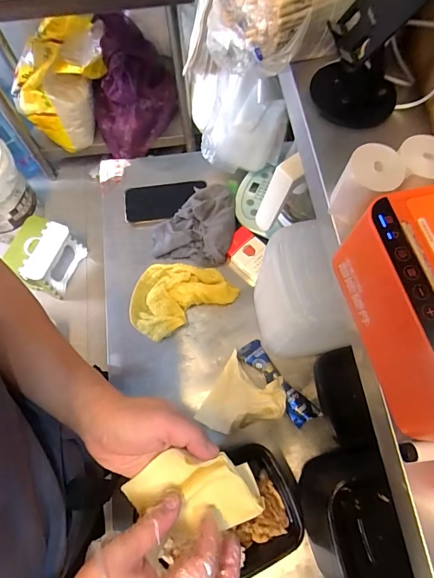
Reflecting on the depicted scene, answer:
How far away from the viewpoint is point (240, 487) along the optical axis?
349 millimetres

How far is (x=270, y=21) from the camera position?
0.346 m

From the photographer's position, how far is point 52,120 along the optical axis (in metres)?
1.528

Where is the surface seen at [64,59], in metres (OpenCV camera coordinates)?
(-0.611, -0.922, 1.465)

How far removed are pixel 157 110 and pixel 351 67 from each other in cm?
140.6

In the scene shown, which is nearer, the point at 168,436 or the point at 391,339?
the point at 391,339

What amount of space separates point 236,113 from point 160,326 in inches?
14.50

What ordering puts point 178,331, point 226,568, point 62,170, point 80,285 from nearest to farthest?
point 226,568 < point 178,331 < point 80,285 < point 62,170

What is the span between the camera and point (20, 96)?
145.7 cm

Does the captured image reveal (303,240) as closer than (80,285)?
Yes

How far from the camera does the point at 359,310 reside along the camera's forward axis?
0.964 feet

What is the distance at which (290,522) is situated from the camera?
1.640ft

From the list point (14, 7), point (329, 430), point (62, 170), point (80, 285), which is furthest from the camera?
point (62, 170)

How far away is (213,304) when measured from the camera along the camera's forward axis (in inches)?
25.08

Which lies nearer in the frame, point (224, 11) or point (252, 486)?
point (252, 486)

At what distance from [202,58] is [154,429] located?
0.507m

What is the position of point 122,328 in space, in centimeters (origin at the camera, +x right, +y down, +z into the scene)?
(-16.8, 7.1, 65.4)

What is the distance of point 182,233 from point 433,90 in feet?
1.367

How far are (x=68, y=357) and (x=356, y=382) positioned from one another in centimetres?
41.6

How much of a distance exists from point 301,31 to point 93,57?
1307 millimetres

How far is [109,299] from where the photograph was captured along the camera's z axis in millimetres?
669

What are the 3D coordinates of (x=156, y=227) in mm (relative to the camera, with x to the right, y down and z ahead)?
(-117, -119, 702)

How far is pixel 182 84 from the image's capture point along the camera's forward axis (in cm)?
141.8
